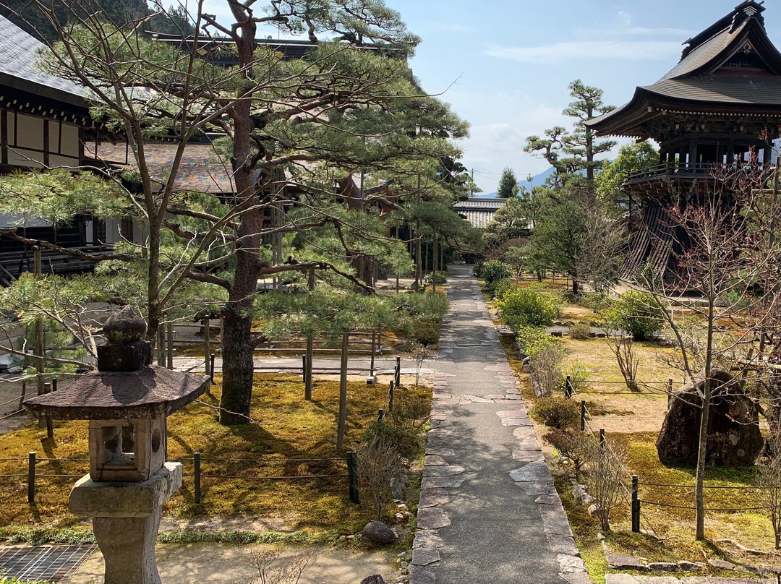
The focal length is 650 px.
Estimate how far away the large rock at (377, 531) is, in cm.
717.6
